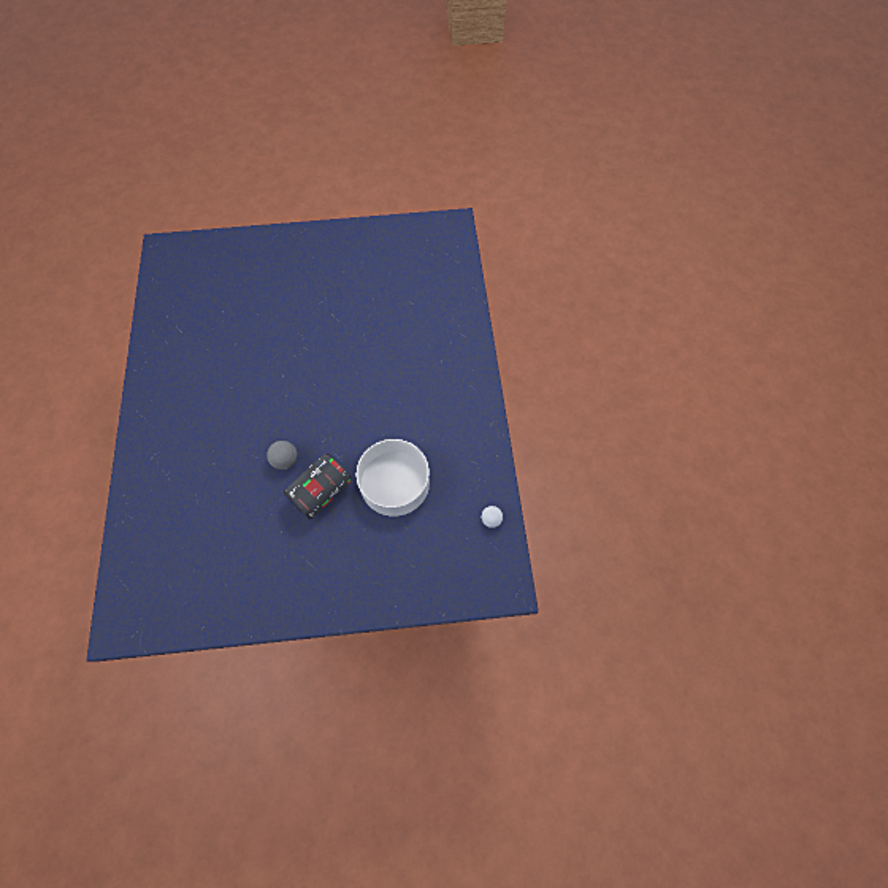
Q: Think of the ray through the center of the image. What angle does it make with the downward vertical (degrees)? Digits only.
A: 23
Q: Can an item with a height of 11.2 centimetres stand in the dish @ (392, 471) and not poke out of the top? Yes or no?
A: No.
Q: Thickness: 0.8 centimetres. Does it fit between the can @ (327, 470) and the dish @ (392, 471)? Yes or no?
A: Yes.
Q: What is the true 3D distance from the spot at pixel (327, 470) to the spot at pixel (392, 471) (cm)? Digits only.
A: 13.6
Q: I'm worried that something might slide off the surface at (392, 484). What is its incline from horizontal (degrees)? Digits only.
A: 0
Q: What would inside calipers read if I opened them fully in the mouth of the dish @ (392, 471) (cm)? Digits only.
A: 13.2
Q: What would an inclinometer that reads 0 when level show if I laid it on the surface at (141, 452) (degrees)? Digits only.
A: 0
